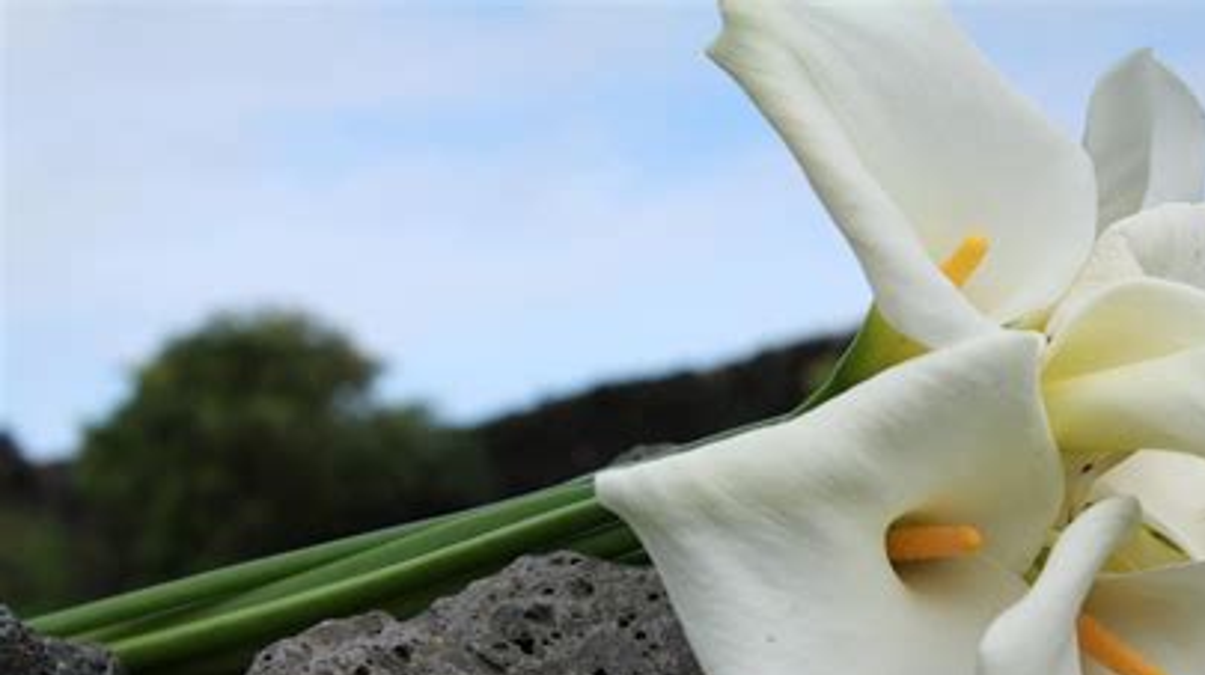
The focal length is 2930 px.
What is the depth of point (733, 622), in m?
0.735
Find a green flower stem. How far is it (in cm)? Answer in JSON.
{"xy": [263, 575], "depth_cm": 94.7}
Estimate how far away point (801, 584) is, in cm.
74.5
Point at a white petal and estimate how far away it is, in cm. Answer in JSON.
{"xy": [831, 566], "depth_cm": 75.0}
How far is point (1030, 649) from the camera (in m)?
0.731
